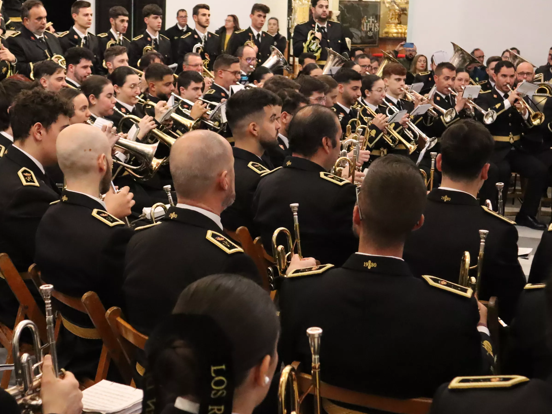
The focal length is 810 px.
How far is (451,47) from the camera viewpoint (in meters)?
14.9

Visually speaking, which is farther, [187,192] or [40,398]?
[187,192]

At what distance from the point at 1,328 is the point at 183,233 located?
1.36 m

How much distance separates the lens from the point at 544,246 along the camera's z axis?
12.0ft

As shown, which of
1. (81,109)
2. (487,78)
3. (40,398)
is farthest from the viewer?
(487,78)

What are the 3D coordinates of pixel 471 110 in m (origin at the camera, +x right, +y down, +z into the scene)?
(2.00, -0.99, 8.41)

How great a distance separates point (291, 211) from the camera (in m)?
4.19

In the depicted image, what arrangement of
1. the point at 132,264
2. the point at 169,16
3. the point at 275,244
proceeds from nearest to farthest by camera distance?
the point at 132,264 < the point at 275,244 < the point at 169,16

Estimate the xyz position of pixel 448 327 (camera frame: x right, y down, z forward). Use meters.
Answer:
(0.51, 0.36, 2.44)

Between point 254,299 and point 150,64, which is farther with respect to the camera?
point 150,64

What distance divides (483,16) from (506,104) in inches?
269

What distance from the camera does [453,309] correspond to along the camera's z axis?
2448 millimetres

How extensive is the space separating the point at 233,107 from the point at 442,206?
1.92m

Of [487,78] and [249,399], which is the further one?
[487,78]

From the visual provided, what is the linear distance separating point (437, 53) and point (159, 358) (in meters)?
13.2

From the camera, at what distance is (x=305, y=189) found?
4.27 meters

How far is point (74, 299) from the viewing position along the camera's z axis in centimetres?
337

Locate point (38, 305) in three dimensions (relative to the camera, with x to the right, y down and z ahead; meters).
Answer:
(-1.10, 0.46, 3.75)

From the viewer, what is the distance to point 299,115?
14.8 feet

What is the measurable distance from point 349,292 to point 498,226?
1.34 metres

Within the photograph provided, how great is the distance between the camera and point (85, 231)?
11.4ft

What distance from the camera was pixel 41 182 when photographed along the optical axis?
425 centimetres

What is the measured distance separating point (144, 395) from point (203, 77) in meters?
7.04
